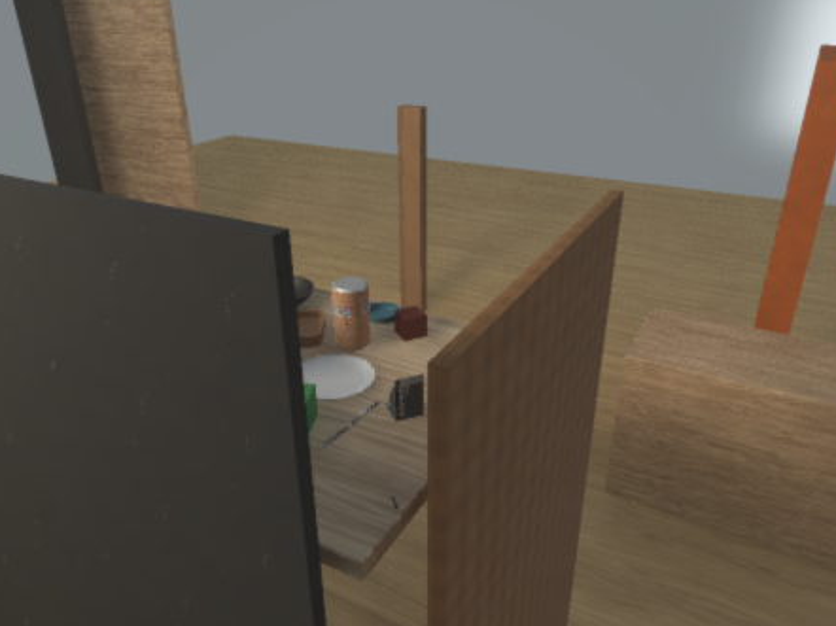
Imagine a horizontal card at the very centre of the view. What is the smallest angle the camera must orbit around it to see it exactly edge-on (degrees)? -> 26
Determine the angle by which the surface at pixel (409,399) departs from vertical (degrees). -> 0
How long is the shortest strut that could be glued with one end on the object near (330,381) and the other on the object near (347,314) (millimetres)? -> 30
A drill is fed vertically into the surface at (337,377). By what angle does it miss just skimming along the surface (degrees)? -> 90
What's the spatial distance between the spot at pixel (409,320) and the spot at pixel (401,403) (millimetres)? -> 257
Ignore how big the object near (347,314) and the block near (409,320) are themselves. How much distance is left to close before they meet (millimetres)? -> 55
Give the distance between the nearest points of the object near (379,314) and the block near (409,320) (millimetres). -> 30
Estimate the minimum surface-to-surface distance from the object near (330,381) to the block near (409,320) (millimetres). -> 110
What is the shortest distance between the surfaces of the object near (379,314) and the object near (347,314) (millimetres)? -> 49
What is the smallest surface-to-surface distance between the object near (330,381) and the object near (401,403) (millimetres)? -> 49
